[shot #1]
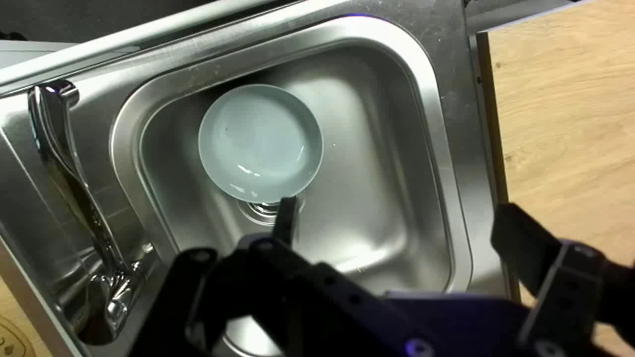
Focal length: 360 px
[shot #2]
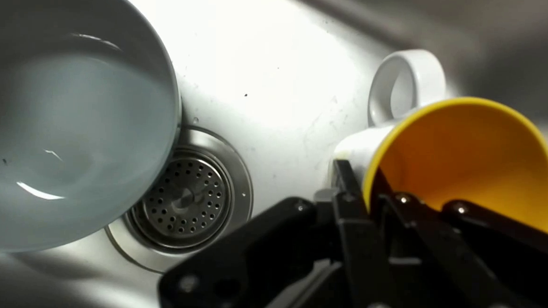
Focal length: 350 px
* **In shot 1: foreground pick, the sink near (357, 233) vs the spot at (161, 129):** The spot at (161, 129)
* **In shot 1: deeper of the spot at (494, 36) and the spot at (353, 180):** The spot at (353, 180)
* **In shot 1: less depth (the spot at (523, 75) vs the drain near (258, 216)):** The spot at (523, 75)
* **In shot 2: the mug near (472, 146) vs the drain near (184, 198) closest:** The mug
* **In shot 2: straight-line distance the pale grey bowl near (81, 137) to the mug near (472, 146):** 26.8 cm
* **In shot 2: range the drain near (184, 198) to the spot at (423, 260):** 21.2 cm
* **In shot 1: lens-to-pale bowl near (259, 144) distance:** 57.2 cm
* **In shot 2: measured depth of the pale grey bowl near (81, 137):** 27.2 cm
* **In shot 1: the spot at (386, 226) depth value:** 64.4 cm
